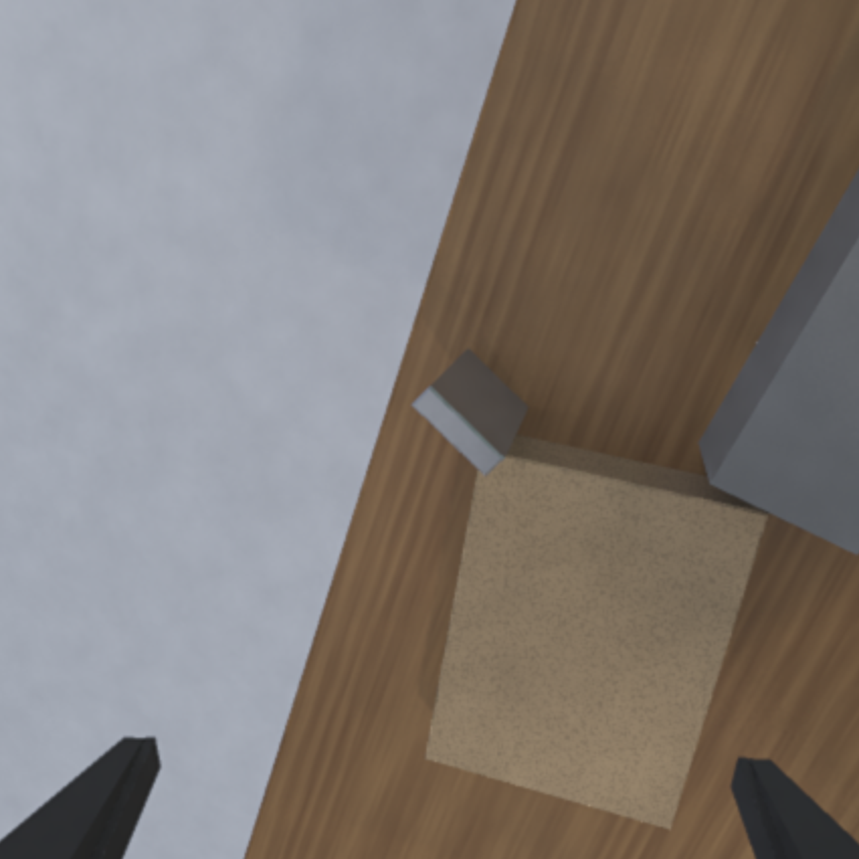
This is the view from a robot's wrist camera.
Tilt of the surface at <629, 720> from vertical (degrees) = 90
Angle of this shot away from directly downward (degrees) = 21
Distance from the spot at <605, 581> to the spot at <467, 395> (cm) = 8.2
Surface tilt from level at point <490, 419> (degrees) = 90
